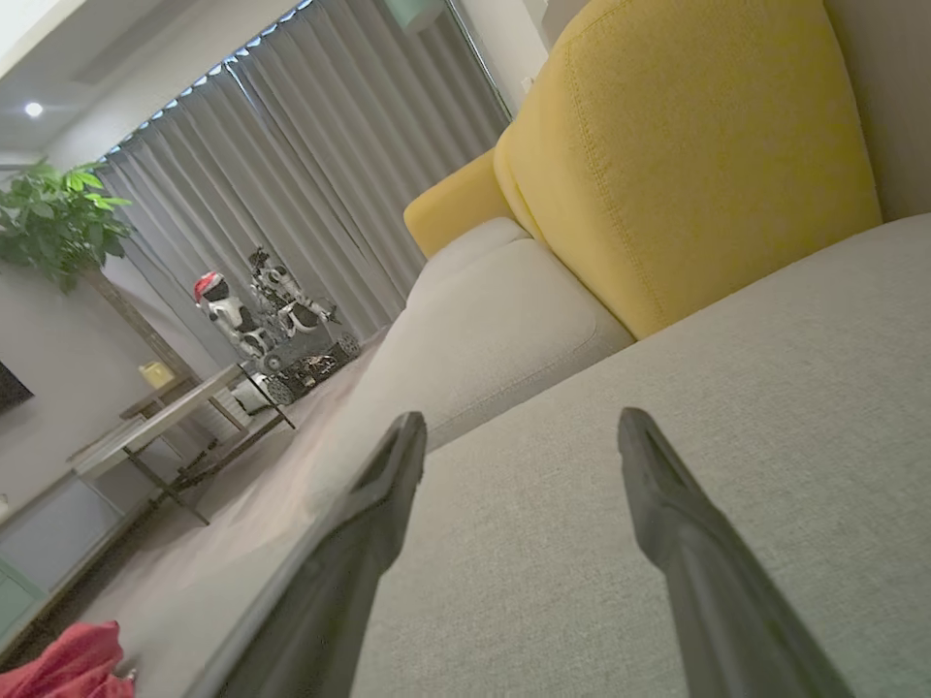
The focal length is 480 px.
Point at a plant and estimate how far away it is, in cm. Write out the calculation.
Position in the image: (60, 234)
Endpoints: (48, 280), (59, 172)
Span in the image = √((59 - 48)² + (280 - 172)²) = 109 px
Actual span ≈ 64.3 cm
Distance = focal length × actual span / span in the image = 480 × 64.3 / 109 = 283.2 cm
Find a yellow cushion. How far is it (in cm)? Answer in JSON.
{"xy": [685, 173], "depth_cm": 50.9}
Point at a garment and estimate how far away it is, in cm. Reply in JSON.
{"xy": [69, 672], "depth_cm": 40.0}
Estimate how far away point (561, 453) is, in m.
0.358
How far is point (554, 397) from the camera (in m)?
0.467
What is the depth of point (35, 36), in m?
2.292
